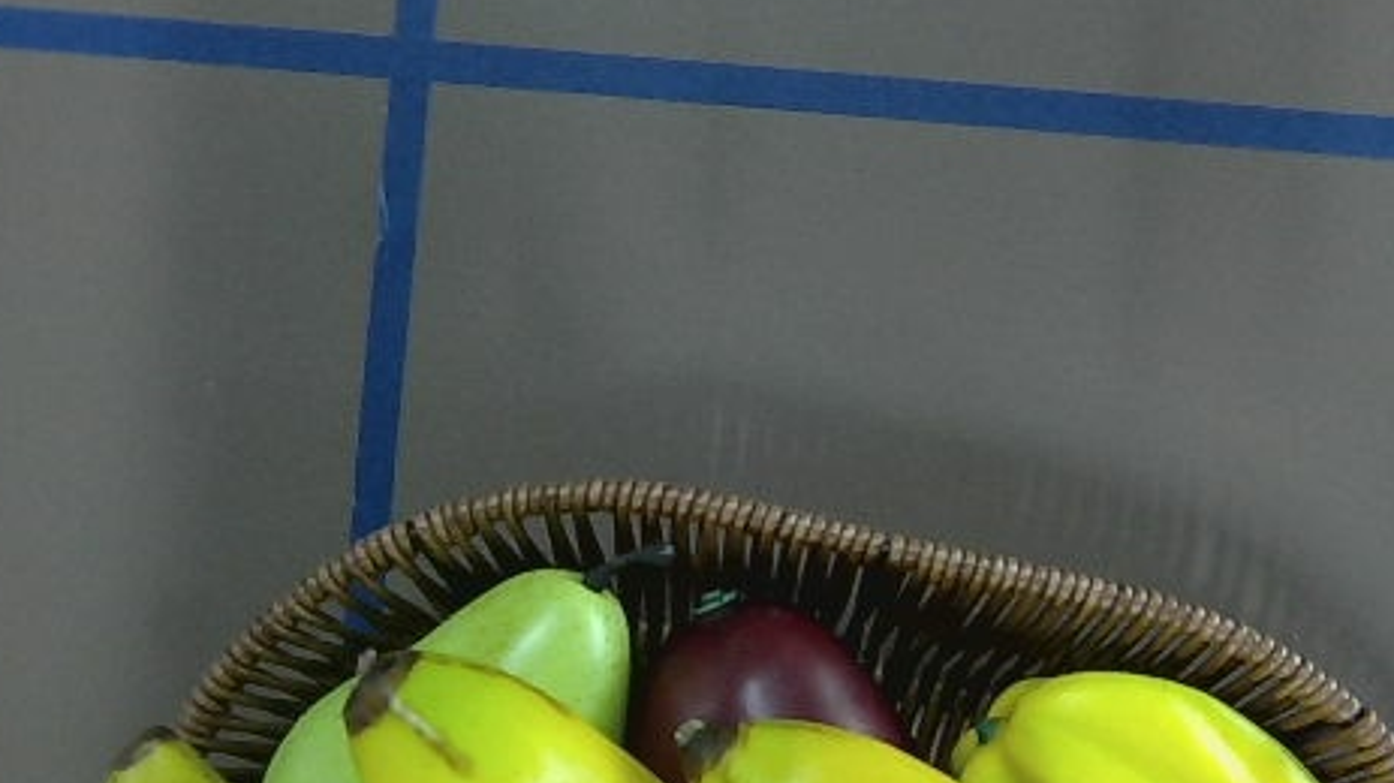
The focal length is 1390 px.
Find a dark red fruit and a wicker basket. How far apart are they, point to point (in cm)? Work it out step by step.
Dark red fruit: at (748, 661), depth ≈ 28.9 cm
Wicker basket: at (943, 621), depth ≈ 31.4 cm
Offset across the image ≈ 4.5 cm
Depth offset = 31.4 - 28.9 = 2.5 cm
Total distance = √(offset across the image² + depth offset²) = √(4.5² + 2.5²) = 5.1 cm
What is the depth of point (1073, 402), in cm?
33.7
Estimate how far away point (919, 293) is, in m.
0.34
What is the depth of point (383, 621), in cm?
31.9
